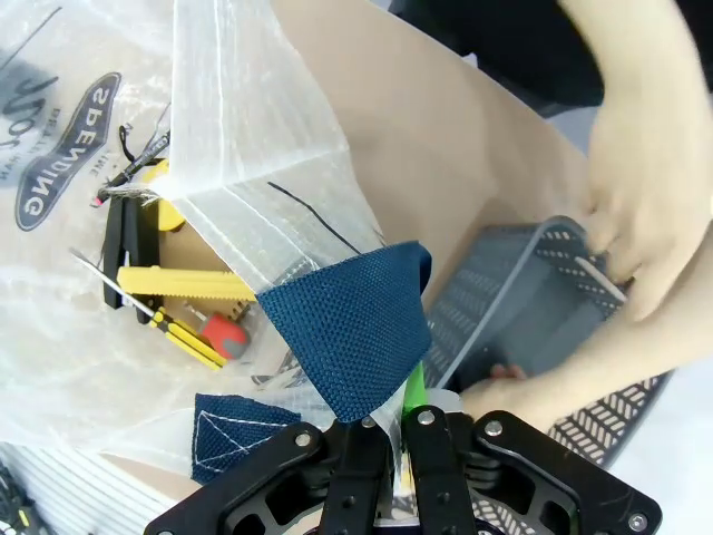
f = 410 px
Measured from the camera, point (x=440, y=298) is 36.7 centimeters away.
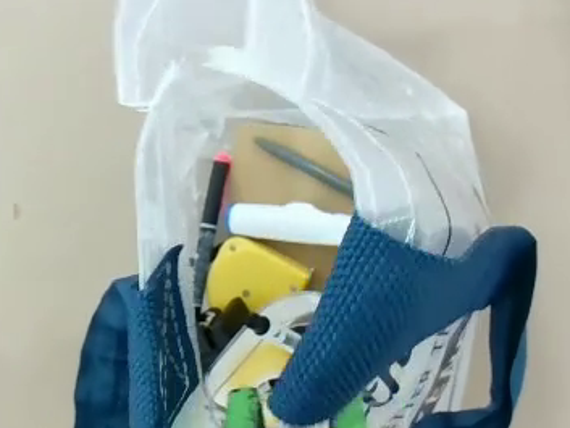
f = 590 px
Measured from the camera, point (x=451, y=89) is 36.5 centimeters away.
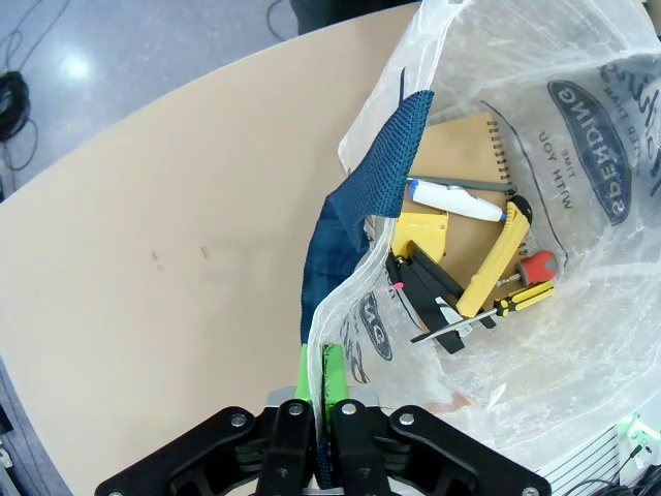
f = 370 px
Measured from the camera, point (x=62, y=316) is 38.1 centimeters away.
